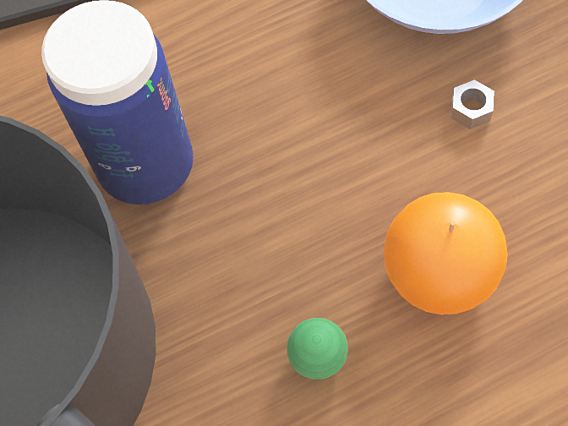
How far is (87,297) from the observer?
570mm

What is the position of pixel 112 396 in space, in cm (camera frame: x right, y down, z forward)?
(-8.7, 9.4, 48.3)

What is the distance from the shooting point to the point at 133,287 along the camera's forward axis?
1.628ft

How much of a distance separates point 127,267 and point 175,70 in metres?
0.20

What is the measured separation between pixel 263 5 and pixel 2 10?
0.587ft

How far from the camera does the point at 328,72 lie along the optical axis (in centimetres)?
63.2

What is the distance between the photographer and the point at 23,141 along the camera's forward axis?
50.8 centimetres

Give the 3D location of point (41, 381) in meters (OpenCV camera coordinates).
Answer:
(-0.140, 0.098, 0.550)

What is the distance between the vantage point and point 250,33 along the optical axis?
649 mm

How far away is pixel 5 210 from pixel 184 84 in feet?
0.47

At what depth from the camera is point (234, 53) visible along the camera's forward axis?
25.31 inches

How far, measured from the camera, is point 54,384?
1.800ft

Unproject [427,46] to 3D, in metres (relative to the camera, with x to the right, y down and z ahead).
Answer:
(0.097, -0.113, 0.637)

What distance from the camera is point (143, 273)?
22.79 inches

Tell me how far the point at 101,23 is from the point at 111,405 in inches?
7.80

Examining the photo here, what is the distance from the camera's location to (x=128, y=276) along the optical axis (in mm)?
480

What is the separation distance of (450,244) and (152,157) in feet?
0.58

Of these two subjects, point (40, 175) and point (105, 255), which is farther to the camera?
point (105, 255)

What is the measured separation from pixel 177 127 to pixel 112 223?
10.3 centimetres
